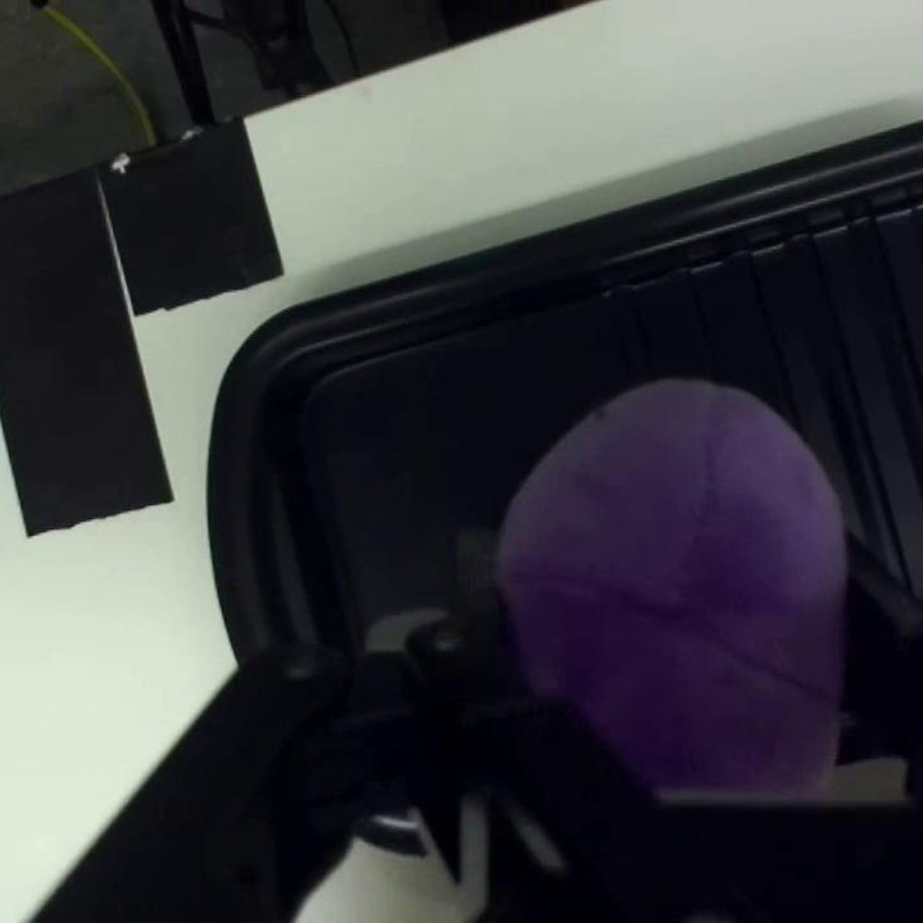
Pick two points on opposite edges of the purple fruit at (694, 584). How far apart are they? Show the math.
Physical size ≈ 5.4 cm
Endpoints: (496, 579), (845, 589)
Size in the image = sqrt((845 - 496)^2 + (589 - 579)^2) = 349 px
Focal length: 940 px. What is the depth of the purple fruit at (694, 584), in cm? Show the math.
Distance = focal length * physical size / size in the image = 940 * 5.4 / 349 = 14.5 cm
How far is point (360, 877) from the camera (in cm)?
28.6
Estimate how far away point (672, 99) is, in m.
0.273
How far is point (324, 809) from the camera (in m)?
0.116
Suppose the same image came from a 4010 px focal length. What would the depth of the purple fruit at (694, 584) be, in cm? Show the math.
Distance = focal length * physical size / size in the image = 4010 * 5.4 / 349 = 62.0 cm
